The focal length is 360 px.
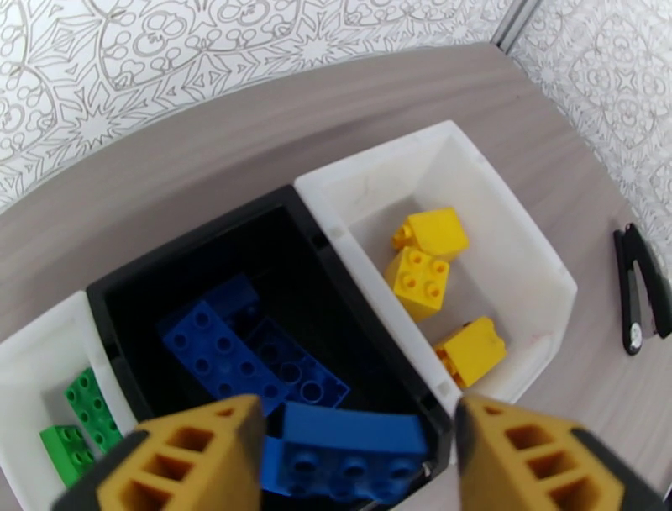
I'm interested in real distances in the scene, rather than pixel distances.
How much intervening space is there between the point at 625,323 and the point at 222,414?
386 millimetres

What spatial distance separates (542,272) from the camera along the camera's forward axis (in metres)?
0.201

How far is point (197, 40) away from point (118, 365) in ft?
0.872

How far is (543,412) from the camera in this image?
0.228 m

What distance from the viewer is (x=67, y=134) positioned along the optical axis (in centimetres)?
22.5

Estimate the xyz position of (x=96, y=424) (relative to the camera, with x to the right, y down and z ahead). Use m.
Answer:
(-0.156, 0.109, 0.143)

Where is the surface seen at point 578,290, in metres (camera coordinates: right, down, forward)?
(0.220, 0.045, 0.285)

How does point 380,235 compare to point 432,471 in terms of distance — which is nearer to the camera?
point 432,471

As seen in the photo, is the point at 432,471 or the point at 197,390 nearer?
the point at 432,471

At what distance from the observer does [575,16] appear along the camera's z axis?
1.175 feet

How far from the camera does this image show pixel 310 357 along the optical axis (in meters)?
0.191

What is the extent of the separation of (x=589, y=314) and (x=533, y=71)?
41.8 centimetres

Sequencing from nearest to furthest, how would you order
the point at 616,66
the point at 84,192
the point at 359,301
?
the point at 359,301
the point at 84,192
the point at 616,66

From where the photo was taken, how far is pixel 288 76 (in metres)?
0.316

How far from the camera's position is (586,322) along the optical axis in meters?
0.273

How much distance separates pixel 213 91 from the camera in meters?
0.310

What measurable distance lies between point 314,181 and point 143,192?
0.156 meters
